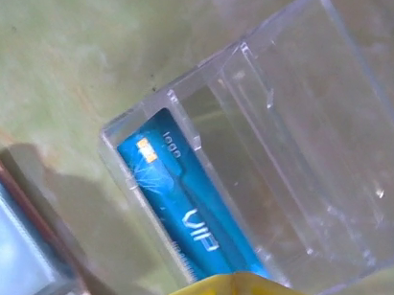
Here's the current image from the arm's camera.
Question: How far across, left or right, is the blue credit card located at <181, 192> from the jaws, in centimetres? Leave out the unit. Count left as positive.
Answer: +2.1

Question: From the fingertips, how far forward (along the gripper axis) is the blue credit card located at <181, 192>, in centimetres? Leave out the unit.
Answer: 6.9

